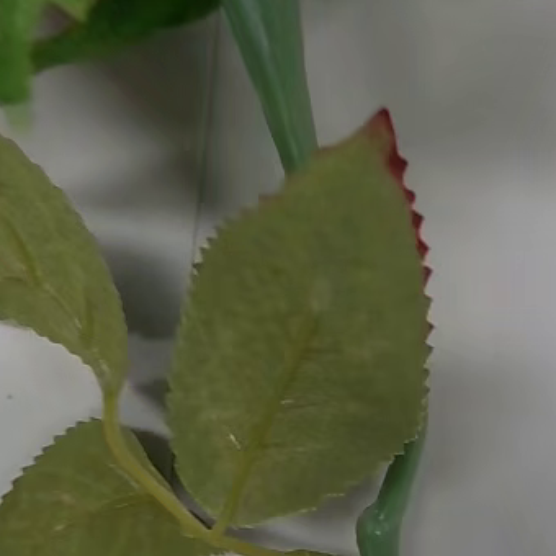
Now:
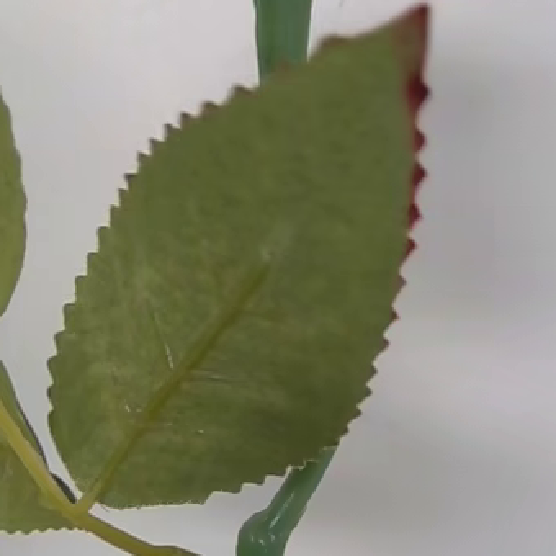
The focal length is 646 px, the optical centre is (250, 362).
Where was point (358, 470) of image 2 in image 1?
out of view
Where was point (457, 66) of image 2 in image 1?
out of view
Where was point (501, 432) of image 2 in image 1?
out of view
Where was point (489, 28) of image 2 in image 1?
out of view
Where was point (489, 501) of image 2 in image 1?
out of view
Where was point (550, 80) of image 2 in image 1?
out of view
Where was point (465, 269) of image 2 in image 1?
out of view
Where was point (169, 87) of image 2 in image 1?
out of view
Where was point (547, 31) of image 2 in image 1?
out of view
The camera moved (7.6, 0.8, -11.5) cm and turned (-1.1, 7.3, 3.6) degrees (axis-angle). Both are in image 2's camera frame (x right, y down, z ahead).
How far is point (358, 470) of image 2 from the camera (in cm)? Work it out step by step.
Same point in image 1: out of view, so can't triangulate
Depth by eye ≈ 22.8 cm
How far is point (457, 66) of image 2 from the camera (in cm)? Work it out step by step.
Same point in image 1: out of view, so can't triangulate
Depth by eye ≈ 19.3 cm
